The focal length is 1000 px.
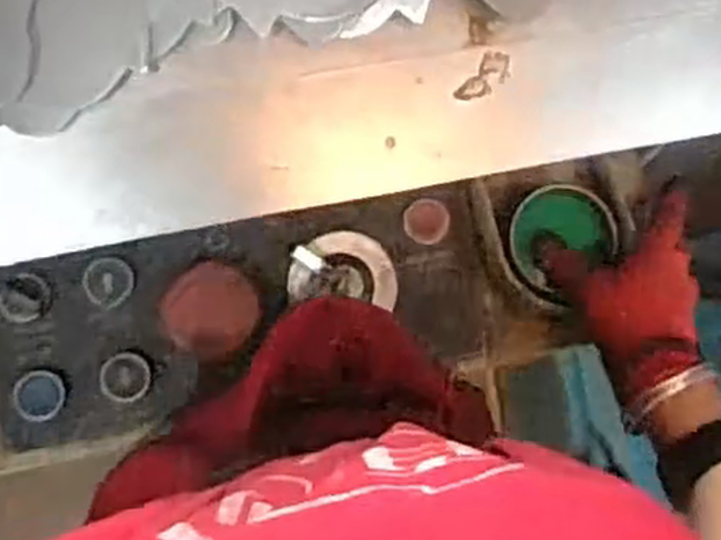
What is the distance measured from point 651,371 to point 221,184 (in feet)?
0.847

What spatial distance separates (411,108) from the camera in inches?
21.96

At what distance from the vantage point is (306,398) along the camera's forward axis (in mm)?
509

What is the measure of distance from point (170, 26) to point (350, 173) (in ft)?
0.405

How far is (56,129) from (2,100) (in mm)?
30

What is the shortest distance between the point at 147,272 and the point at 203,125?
0.409 feet

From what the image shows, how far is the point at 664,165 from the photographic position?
57.56 inches

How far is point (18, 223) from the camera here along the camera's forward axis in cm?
54.4

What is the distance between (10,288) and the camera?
61.1 cm

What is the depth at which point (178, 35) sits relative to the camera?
52.6 centimetres

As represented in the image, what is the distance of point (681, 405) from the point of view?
0.527 metres

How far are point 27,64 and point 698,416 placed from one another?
1.299ft

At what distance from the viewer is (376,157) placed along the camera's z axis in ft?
1.830

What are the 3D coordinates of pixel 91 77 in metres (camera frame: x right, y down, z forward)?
(-0.140, -0.102, 0.530)

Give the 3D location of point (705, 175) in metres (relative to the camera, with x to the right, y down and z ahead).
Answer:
(0.529, -0.146, 1.483)

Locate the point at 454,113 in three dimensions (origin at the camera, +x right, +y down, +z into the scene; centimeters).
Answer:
(5.4, -9.0, 56.0)

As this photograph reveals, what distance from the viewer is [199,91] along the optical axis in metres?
0.537

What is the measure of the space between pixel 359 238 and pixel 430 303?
0.064 m
